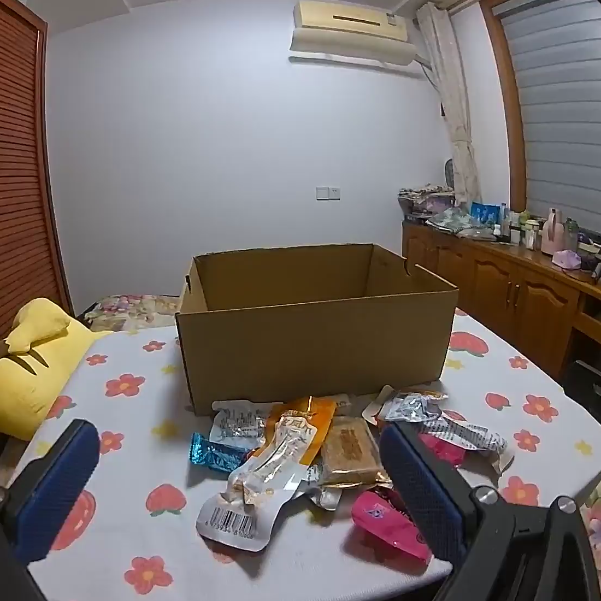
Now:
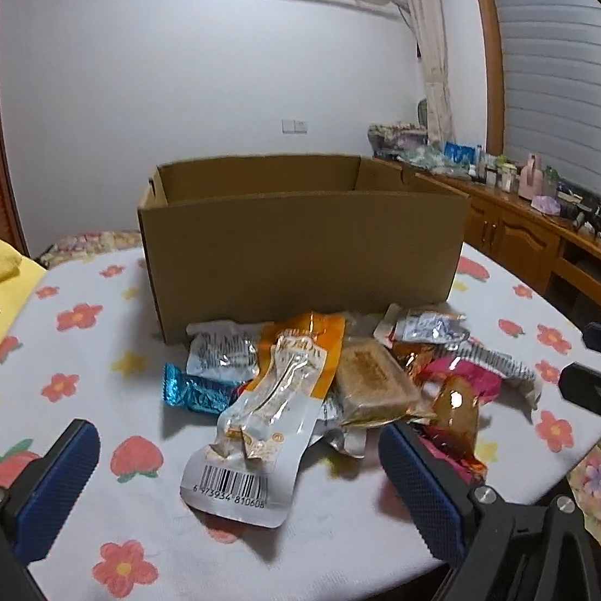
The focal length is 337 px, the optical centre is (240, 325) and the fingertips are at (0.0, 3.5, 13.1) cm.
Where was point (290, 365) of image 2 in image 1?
[285, 439]
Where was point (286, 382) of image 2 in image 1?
[280, 451]
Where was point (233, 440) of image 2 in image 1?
[236, 490]
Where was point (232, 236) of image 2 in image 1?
[249, 336]
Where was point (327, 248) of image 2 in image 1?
[327, 343]
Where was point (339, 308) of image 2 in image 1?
[338, 391]
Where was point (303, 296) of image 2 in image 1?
[309, 381]
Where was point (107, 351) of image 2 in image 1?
[148, 417]
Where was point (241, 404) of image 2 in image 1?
[247, 465]
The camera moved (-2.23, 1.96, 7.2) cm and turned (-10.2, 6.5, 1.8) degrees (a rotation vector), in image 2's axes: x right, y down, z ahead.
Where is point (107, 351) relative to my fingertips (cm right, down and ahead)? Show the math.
In image 1: (148, 417)
Lens distortion: small
Corrected for the turn = (148, 417) rotated by (10.2, -6.5, -1.8) degrees = (111, 360)
Disparity in y = 360 − 351 = 9 px, too small to triangulate
Depth ≈ 28.3 cm
Right of the camera ≈ -11.9 cm
Down from the camera ≈ 2.3 cm
Offset = (right, down, depth) − fingertips = (-11.9, 2.3, 28.3) − (0.0, 3.5, 13.1) = (-11.9, -1.2, 15.2) cm
Between the fingers? no
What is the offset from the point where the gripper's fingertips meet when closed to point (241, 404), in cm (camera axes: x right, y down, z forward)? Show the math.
In image 1: (247, 465)
Lens distortion: small
Corrected for the turn = (247, 465) rotated by (10.2, -6.5, -1.8) degrees = (213, 399)
Disparity in x = 213 − 241 = -28 px
Pixels from centre = 213 − 240 = -27 px
Depth = (focal length × move right − pixels from centre × move ahead) / disparity = (337 × (-2.23) − (-27) × 7.2) / (-28) = (-751.51 − (-194.4)) / (-28) = -557.11 / (-28) = 19.9 cm
Right of the camera = (x − centre x) × depth / focal length = (241 − 240) × 19.9 / 337 = 0.1 cm
Down from the camera = (y − centre y) × depth / focal length = (404 − 325) × 19.9 / 337 = 4.7 cm
Offset = (right, down, depth) − fingertips = (0.1, 4.7, 19.9) − (0.0, 3.5, 13.1) = (0.1, 1.2, 6.8) cm
Between the fingers? no
